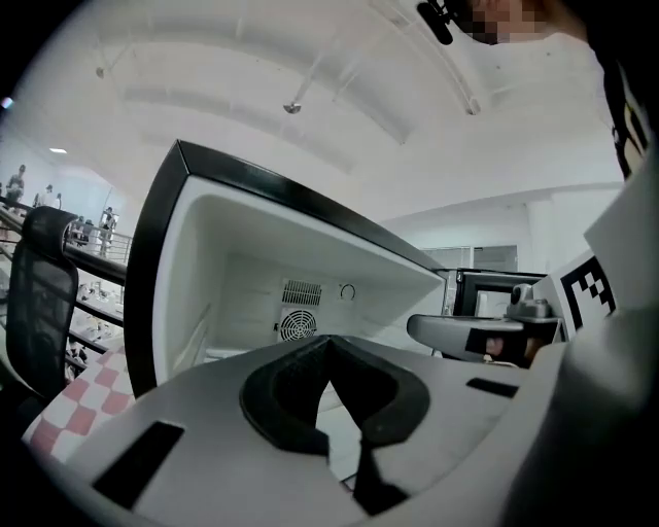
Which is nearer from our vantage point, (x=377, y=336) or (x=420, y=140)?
(x=377, y=336)

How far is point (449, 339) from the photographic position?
0.329ft

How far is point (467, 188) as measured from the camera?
48.63 inches

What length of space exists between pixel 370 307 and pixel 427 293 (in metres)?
0.15

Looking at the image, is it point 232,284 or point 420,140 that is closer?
point 232,284

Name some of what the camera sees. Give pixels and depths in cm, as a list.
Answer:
- round fan grille (300, 324): 30.0 cm

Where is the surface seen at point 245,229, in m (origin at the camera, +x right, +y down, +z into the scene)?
(-0.070, -0.027, 0.119)

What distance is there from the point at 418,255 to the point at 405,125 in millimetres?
2431

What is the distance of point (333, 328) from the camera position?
1.181 feet

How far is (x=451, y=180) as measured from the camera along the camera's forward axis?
4.496ft

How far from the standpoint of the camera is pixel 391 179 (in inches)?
79.82

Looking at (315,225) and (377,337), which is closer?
(315,225)

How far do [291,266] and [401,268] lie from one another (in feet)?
0.67

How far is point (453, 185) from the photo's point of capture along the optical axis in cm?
136.0

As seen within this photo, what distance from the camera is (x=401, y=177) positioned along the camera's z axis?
1907 millimetres

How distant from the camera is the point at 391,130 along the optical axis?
1.67m

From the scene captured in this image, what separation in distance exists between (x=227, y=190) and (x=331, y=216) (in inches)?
2.72

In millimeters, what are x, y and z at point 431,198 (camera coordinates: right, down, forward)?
(1210, -749, 1568)
